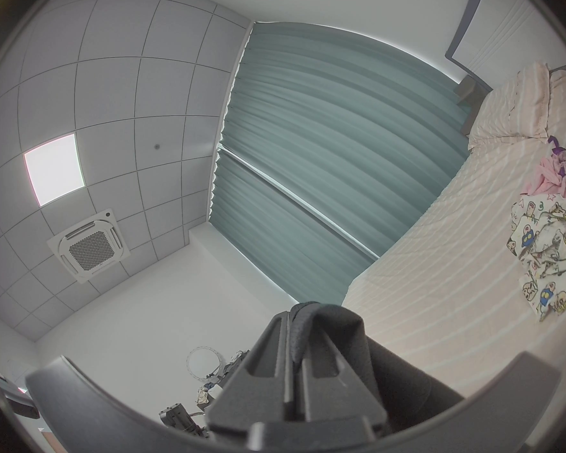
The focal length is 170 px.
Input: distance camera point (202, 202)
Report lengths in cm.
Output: Approx. 285.1 centimetres.
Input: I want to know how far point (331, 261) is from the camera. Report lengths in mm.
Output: Approx. 1999 millimetres.
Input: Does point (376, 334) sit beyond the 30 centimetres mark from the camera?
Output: Yep.
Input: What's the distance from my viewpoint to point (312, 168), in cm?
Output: Approx. 167.9 centimetres.
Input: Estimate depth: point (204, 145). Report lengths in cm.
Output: Approx. 212.7 centimetres.
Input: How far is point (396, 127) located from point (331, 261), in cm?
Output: Approx. 159.1 centimetres.
